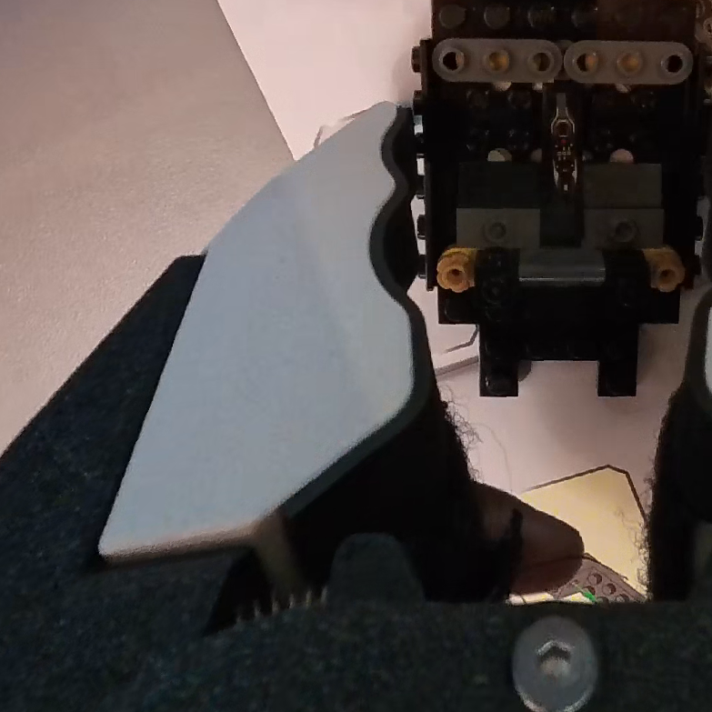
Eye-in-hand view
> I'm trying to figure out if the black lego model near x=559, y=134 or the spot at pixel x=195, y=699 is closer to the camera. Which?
The spot at pixel x=195, y=699 is nearer the lens.
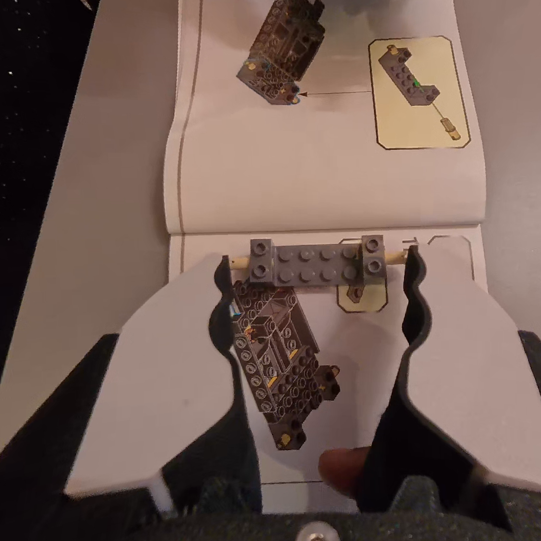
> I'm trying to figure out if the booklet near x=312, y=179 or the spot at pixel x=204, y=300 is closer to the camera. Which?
The spot at pixel x=204, y=300 is nearer the lens.
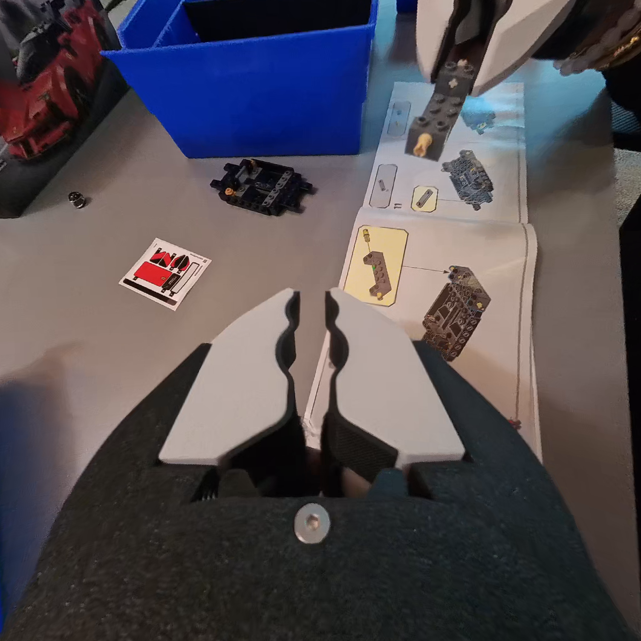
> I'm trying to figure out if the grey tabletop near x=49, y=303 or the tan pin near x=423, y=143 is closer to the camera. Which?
The tan pin is nearer the lens.
